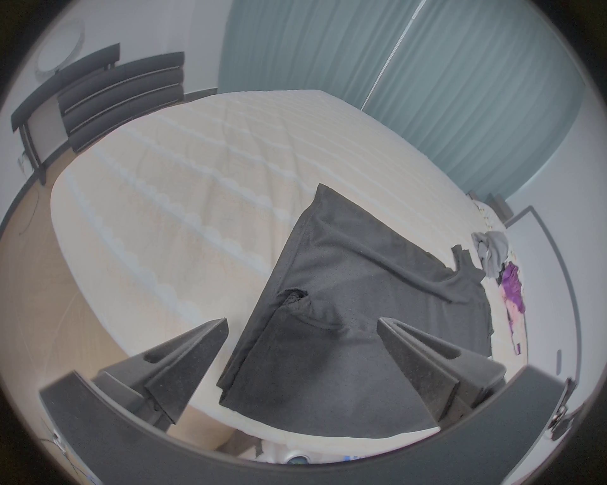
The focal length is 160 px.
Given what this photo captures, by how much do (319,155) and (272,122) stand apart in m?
0.159

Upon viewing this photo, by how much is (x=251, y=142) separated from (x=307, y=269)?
0.854 ft

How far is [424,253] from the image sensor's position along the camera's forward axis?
0.886ft

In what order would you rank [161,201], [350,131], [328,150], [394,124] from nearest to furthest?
[161,201] → [328,150] → [350,131] → [394,124]

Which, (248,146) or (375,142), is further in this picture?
(375,142)

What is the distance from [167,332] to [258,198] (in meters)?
0.183

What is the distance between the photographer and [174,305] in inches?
4.72

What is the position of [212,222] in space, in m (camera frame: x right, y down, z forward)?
(-0.104, -0.023, 0.172)

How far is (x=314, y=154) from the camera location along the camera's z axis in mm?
316

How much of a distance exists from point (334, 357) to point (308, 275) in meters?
0.089

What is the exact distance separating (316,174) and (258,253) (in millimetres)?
187

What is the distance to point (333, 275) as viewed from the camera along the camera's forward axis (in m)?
0.185

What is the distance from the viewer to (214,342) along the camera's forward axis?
0.249ft

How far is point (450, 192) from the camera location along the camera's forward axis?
2.178 ft

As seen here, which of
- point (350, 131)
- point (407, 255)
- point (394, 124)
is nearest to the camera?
point (407, 255)

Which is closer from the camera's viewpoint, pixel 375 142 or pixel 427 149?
pixel 375 142

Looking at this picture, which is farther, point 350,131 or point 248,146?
point 350,131

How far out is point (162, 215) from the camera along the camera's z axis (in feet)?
0.499

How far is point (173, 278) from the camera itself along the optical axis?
130 mm

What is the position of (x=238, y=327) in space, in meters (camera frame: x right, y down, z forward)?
(-0.059, 0.077, 0.132)

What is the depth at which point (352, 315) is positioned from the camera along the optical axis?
0.168 meters

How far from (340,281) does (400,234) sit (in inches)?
7.07

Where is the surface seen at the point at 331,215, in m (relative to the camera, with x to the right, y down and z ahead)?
(0.039, -0.037, 0.225)
